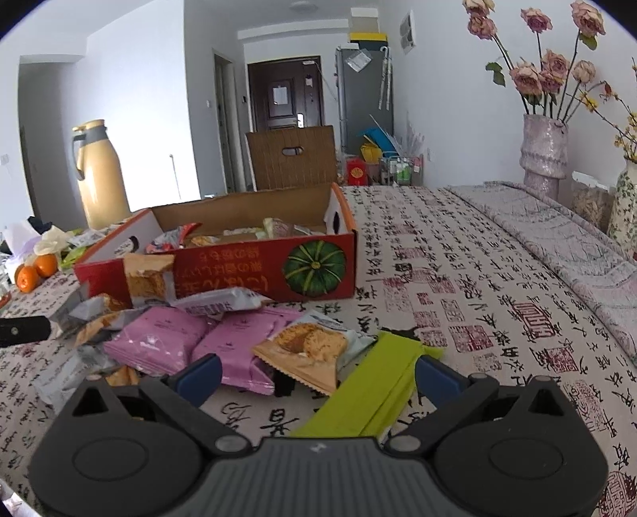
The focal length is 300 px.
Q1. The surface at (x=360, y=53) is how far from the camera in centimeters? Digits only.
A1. 231.1

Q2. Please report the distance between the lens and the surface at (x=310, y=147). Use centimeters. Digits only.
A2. 122.0

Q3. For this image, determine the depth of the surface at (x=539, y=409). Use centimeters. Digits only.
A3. 6.5

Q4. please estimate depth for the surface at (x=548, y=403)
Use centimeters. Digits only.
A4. 6.2

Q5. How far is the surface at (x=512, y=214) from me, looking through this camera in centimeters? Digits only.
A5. 51.2

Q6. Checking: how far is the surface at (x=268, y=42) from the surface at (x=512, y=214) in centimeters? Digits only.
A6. 491.1

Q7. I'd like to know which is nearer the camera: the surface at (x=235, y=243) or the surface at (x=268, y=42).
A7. surface at (x=235, y=243)

